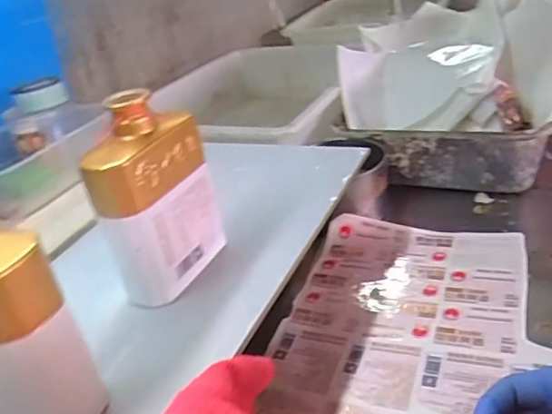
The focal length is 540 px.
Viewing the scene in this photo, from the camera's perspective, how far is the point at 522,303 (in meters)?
0.549

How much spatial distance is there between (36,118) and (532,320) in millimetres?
648

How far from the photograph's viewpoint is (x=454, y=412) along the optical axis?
0.453m

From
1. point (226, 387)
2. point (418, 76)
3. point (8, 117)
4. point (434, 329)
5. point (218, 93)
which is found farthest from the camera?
point (218, 93)

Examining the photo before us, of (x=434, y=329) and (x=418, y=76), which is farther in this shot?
(x=418, y=76)

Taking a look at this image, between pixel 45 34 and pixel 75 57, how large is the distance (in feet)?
0.307

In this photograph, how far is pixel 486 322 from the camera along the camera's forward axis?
0.534m

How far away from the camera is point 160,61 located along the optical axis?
1.101 m

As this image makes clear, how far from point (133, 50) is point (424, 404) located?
2.723 feet

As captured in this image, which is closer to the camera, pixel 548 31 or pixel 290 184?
pixel 290 184

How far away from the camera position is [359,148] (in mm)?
655

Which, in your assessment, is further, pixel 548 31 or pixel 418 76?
pixel 418 76

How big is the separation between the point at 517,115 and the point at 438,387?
40.6cm

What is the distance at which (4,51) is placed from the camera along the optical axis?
2.571ft

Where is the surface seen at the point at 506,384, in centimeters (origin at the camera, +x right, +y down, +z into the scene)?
(14.0, 10.8, 32.6)

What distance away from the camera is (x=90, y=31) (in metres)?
0.887

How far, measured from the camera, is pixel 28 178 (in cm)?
66.7

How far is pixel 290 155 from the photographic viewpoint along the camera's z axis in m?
0.684

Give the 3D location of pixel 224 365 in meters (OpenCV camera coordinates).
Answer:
(-0.035, 0.109, 0.370)

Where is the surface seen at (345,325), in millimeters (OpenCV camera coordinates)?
(74, 126, 572)

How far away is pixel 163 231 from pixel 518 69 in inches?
24.14

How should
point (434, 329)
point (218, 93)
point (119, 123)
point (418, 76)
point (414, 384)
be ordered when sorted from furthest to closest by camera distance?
point (218, 93)
point (418, 76)
point (434, 329)
point (414, 384)
point (119, 123)

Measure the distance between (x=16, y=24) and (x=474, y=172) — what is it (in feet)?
2.209
